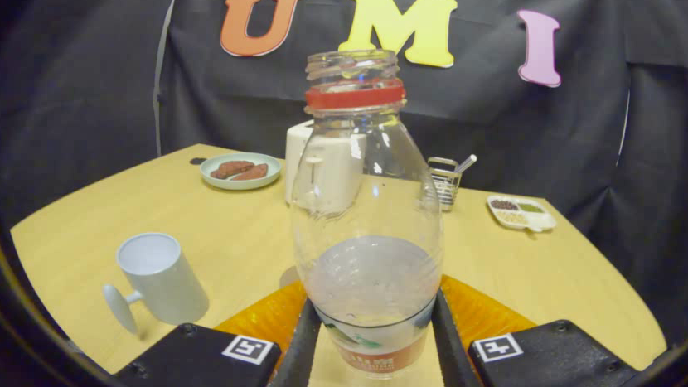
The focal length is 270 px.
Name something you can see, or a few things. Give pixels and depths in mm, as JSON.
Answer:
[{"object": "orange coaster", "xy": [490, 313], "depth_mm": 94}, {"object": "counter", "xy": [233, 234], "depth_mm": 422}]

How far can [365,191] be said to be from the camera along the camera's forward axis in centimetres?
8.8

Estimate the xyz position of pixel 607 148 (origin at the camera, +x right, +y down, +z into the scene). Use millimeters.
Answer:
(885, -148, 582)

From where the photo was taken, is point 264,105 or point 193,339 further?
point 264,105

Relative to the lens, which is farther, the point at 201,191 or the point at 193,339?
the point at 201,191

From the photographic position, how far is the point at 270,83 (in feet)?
2.61

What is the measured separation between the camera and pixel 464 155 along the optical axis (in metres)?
0.73

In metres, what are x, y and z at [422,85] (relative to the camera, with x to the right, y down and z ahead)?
(0.216, -0.346, 0.686)

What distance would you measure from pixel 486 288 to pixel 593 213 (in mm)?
787

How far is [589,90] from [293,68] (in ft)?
3.22

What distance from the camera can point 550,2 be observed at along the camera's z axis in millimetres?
463

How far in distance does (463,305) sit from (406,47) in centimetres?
78.6

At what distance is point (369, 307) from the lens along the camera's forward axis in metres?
0.10

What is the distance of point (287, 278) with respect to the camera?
340mm

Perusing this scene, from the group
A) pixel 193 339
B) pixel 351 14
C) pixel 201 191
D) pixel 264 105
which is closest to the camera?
pixel 193 339

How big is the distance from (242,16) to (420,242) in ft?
3.52

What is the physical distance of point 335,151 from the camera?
0.09 metres

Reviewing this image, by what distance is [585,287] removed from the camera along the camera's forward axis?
0.919 feet
